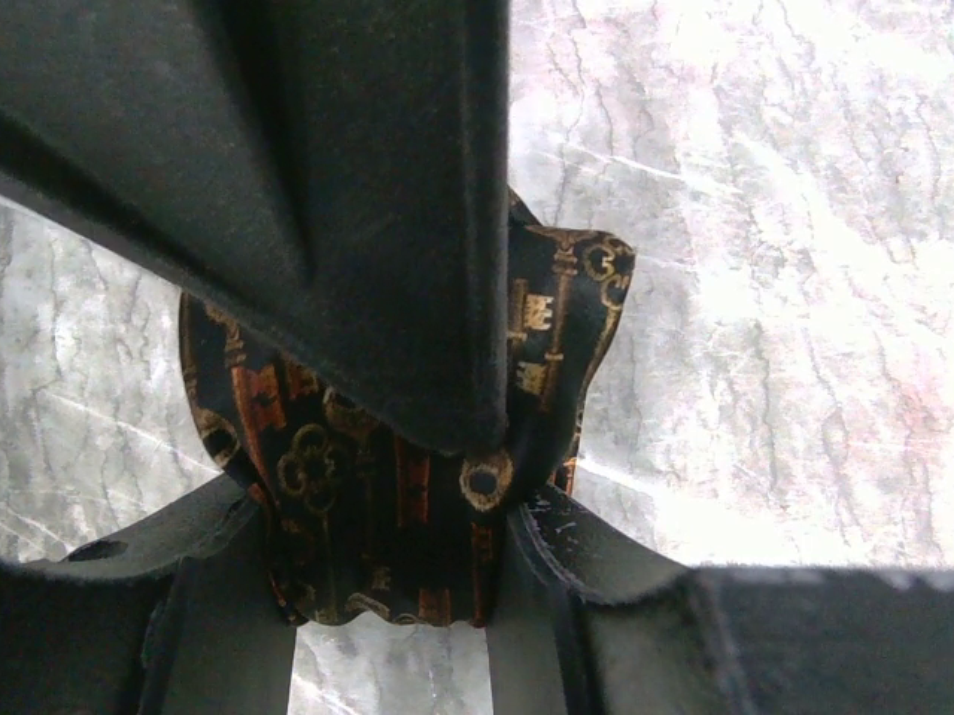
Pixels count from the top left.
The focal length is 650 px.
Please tell me the depth of the fabric at (x=386, y=507) as seen from the camera. Measure in centimetres. Leave out the unit.
10.9
